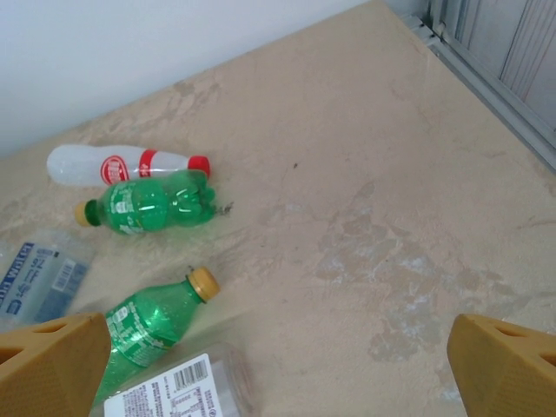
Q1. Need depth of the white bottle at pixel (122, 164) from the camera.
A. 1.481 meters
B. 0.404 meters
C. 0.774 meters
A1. B

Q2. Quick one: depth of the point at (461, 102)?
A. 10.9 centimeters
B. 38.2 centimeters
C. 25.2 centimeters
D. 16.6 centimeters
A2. B

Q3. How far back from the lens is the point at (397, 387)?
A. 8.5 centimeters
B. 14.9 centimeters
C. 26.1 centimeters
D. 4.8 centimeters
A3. C

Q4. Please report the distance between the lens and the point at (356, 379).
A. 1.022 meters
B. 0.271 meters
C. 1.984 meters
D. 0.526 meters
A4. B

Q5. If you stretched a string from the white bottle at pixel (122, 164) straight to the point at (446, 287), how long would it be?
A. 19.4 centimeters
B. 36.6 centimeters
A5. B

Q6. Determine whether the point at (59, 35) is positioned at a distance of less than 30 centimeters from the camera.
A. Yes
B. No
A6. B

